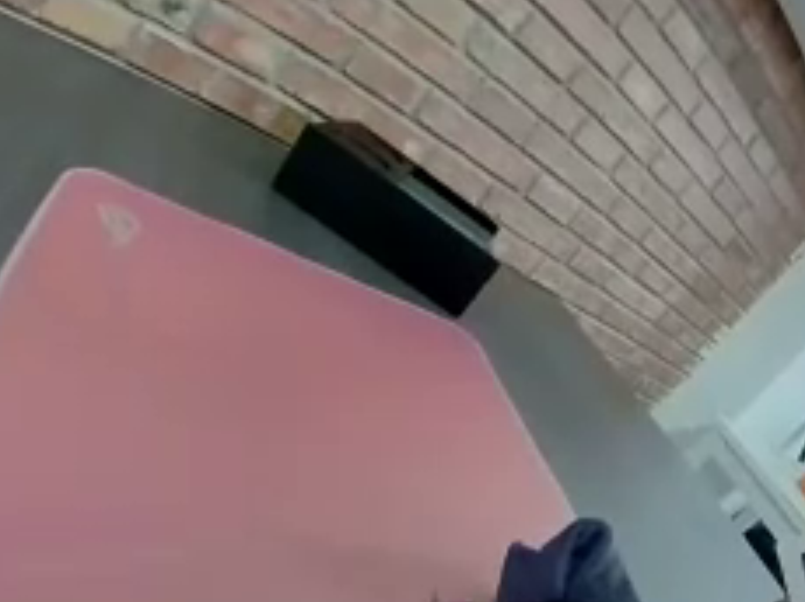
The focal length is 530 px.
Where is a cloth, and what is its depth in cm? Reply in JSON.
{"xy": [568, 565], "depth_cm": 24.0}
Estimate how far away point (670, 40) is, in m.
0.76
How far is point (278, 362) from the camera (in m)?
0.32
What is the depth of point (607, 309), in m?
1.15
